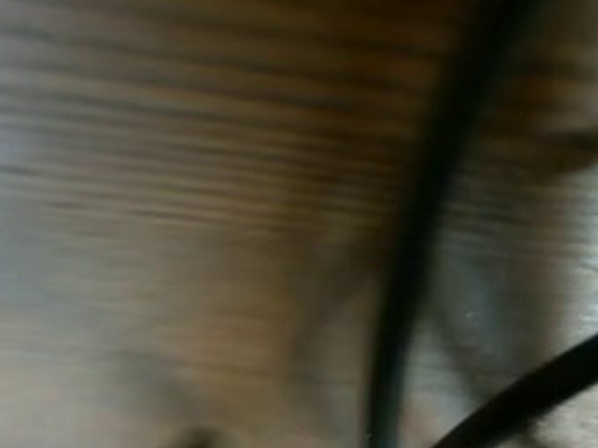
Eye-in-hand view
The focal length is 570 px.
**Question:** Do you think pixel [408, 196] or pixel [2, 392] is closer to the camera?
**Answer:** pixel [408, 196]

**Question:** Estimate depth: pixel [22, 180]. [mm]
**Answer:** 64 mm

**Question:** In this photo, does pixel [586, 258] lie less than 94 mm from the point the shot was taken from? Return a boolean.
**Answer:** true

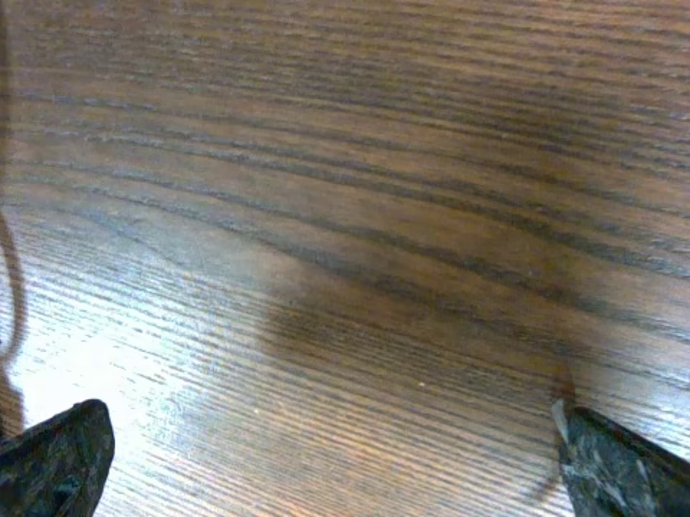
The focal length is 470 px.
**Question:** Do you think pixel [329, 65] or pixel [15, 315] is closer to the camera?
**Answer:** pixel [329, 65]

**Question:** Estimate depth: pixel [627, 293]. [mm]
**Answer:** 91 mm

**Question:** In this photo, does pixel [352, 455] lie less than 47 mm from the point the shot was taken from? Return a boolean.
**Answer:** false

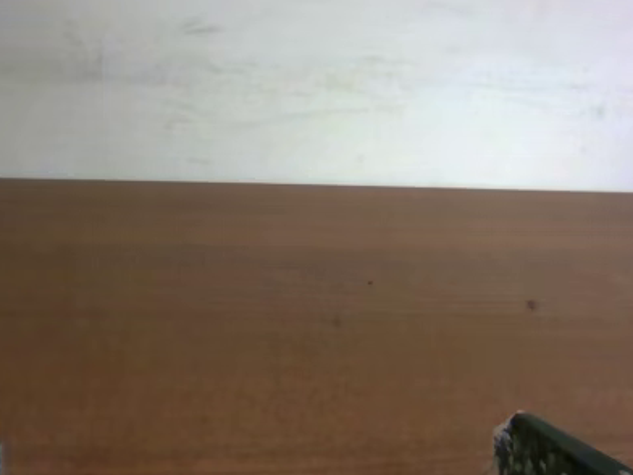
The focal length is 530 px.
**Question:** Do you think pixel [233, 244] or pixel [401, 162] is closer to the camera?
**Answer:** pixel [233, 244]

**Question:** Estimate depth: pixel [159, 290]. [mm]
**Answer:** 413 mm

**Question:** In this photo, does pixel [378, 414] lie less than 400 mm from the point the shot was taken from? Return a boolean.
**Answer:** true

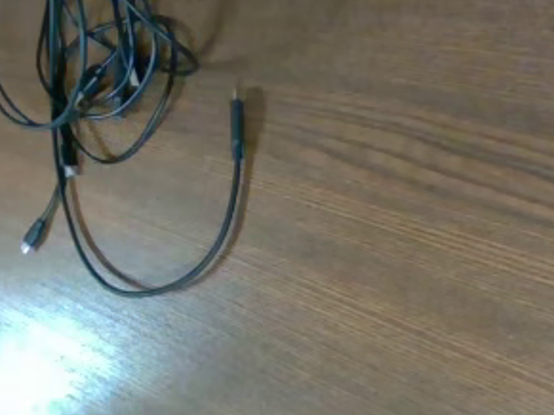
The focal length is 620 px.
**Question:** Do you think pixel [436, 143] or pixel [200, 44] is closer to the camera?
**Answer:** pixel [436, 143]

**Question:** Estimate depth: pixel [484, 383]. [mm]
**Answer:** 301 mm

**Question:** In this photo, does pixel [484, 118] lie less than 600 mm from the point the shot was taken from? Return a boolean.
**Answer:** true

